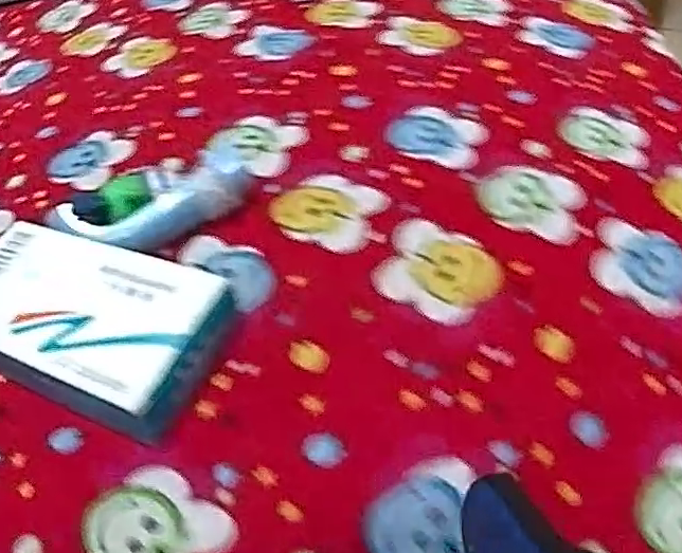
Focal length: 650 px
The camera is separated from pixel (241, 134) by 26.0 cm.
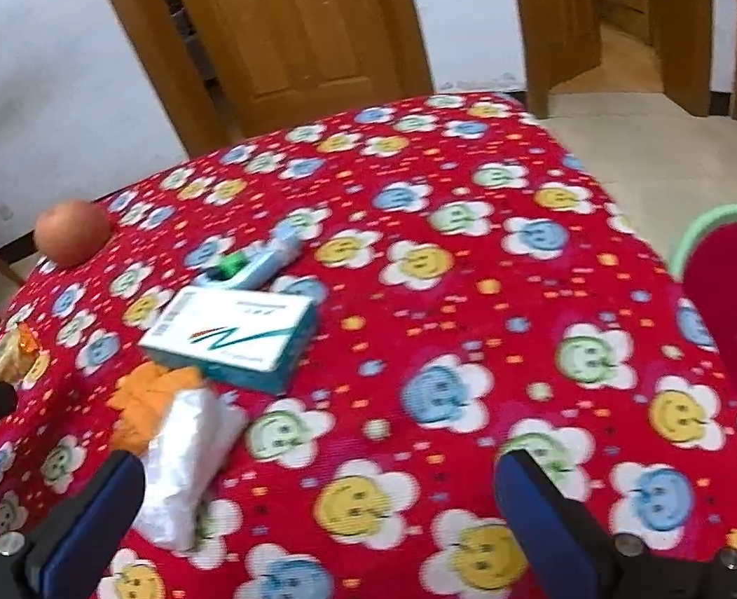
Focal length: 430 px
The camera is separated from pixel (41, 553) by 5.2 cm.
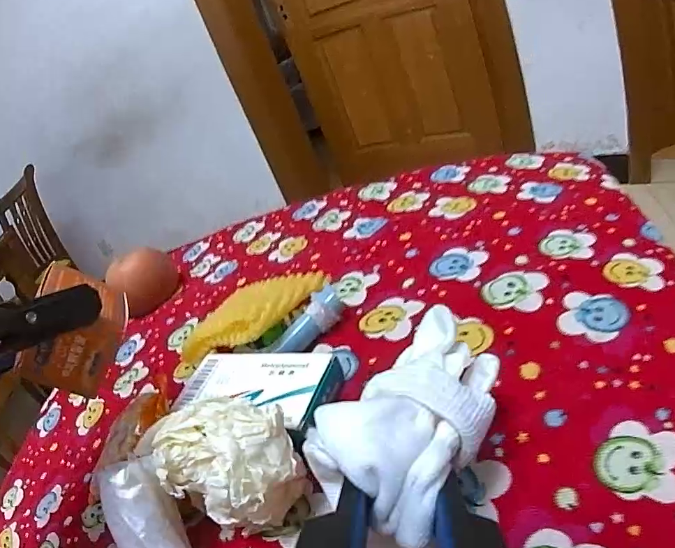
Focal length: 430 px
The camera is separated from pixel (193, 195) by 180.4 cm.
